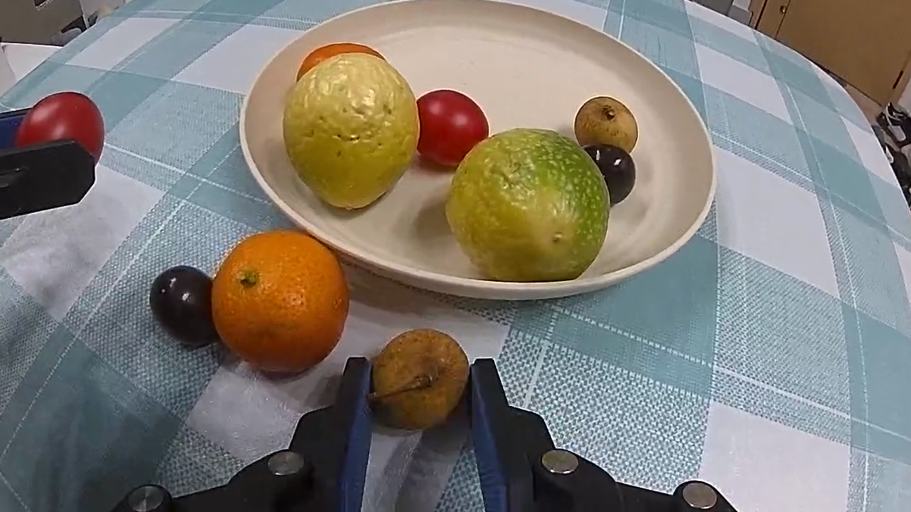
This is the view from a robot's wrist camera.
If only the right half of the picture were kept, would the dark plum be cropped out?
yes
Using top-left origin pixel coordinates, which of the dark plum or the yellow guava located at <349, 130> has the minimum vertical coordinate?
the yellow guava
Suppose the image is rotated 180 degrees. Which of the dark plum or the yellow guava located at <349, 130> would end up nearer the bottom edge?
the yellow guava
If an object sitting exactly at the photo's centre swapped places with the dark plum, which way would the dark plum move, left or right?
right
